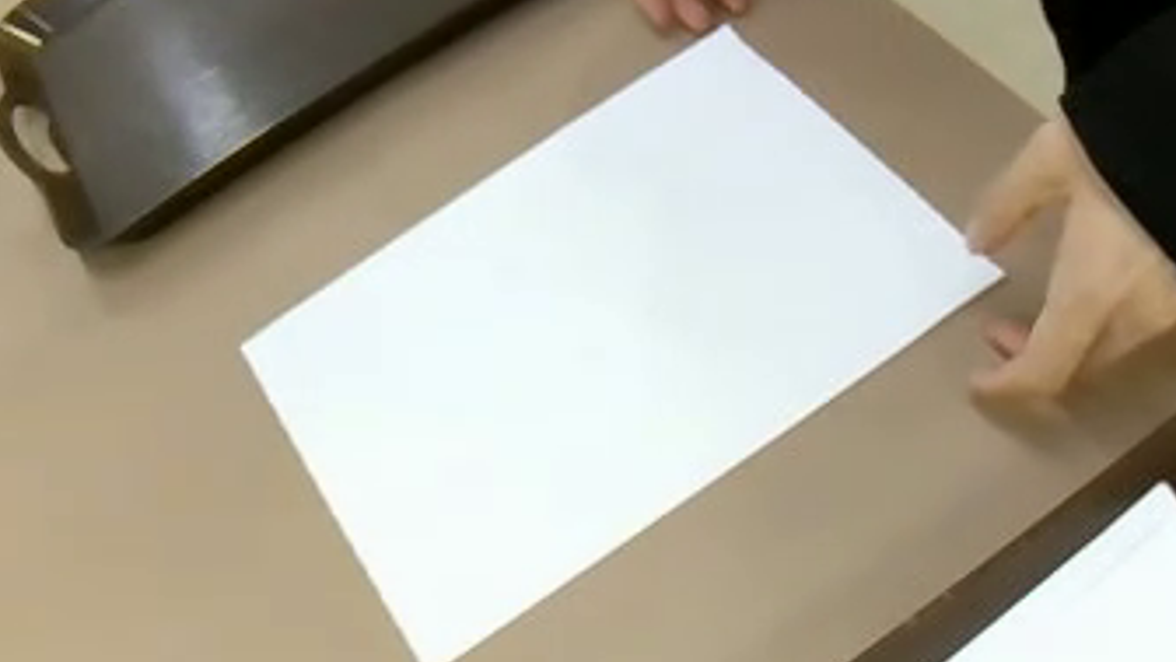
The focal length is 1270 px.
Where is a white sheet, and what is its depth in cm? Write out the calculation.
Pixel: (579, 345)
Edge pixels: (334, 511), (864, 150)
Size in pixels = sqrt((864 - 334)^2 + (511 - 150)^2) = 641 px
Real size ≈ 29.4 cm
Distance from the camera = focal length * real size / size in pixels = 1270 * 29.4 / 641 = 58.2 cm
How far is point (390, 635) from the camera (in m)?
0.51
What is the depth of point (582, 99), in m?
0.63
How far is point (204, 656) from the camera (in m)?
0.53
